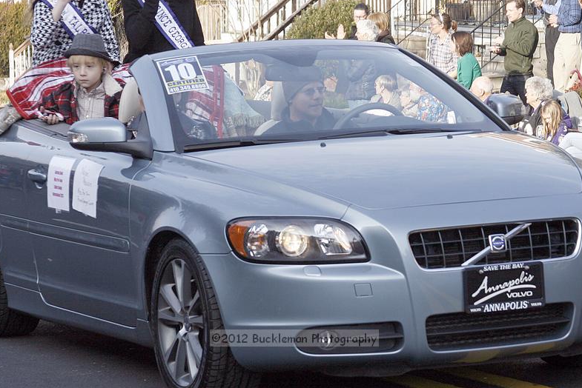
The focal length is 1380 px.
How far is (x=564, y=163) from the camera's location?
587 cm

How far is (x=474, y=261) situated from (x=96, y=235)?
1.91 m

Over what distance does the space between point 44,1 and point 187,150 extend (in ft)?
9.47

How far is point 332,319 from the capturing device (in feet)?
16.9

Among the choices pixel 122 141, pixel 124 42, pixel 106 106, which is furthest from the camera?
pixel 124 42

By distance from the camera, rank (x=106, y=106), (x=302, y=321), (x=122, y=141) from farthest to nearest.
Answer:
(x=106, y=106), (x=122, y=141), (x=302, y=321)

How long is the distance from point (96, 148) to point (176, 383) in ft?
3.93

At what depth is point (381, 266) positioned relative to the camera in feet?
16.8

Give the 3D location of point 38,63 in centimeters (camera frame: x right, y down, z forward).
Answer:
(-153, -79, 837)

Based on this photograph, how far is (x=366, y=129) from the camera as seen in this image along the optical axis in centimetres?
635

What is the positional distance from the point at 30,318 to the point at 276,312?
9.15ft

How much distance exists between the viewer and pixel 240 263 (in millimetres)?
5235

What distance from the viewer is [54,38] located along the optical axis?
853cm

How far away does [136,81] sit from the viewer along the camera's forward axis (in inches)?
259

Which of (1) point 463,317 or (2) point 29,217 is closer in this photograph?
(1) point 463,317

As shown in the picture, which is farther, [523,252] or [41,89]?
[41,89]

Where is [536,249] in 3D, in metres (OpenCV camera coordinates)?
(0.95, 0.22, 5.32)

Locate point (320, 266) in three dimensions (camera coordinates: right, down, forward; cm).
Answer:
(11, 27, 515)

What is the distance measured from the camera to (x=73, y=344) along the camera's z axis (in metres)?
7.36

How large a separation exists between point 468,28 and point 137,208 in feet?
72.6

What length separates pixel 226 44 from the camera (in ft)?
23.0

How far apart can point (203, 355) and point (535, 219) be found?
4.61ft

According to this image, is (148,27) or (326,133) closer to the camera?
(326,133)
